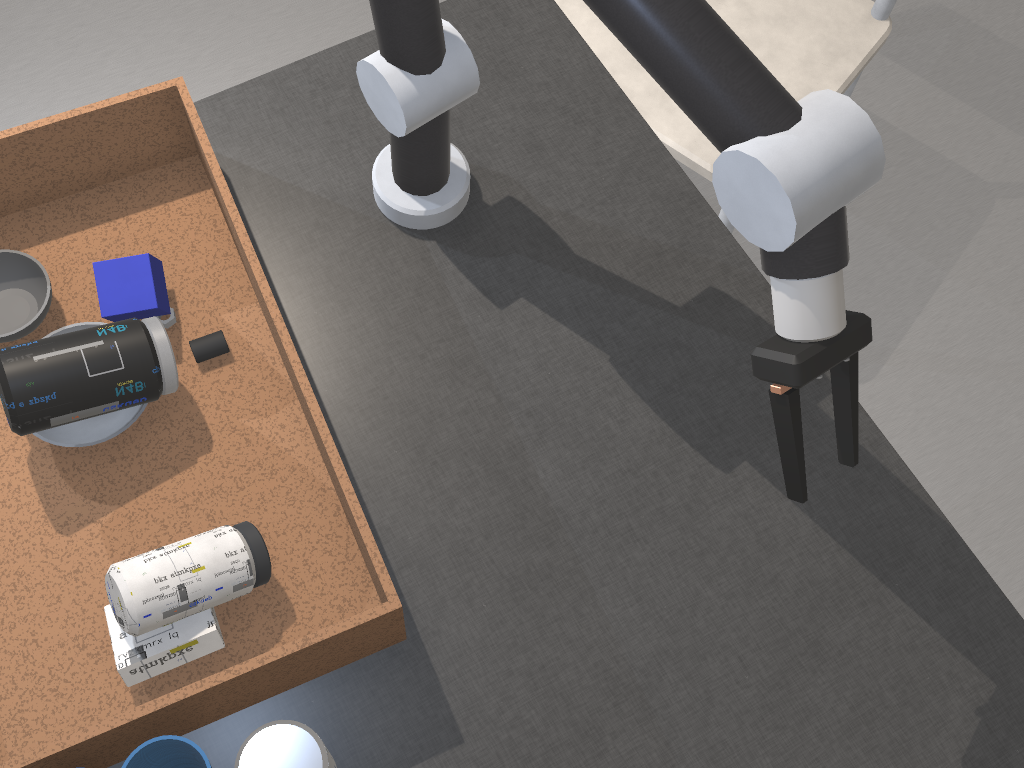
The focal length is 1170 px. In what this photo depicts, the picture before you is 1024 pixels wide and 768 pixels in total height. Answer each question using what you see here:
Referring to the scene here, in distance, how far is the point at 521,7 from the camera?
1418 millimetres

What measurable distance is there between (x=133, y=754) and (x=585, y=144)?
0.80 metres

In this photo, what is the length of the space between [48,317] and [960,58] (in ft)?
6.10

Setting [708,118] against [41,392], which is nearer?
[708,118]

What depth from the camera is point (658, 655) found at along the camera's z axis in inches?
43.01

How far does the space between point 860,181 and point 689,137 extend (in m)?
0.86

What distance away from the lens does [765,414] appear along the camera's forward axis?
3.948 feet

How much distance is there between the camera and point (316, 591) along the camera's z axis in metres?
1.10

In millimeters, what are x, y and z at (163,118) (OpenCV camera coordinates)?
(-365, -278, 1228)

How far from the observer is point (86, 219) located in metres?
1.26

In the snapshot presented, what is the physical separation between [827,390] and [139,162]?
774 millimetres

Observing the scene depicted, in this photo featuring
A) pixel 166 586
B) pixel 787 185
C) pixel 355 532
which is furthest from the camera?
pixel 355 532

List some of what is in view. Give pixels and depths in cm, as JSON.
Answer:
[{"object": "jar", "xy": [85, 374], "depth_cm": 105.4}]

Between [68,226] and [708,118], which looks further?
[68,226]

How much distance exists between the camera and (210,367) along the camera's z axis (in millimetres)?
1191

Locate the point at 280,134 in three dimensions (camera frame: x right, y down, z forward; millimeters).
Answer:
(-261, -281, 1321)

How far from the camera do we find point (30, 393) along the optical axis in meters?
1.03

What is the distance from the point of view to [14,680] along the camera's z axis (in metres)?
1.05
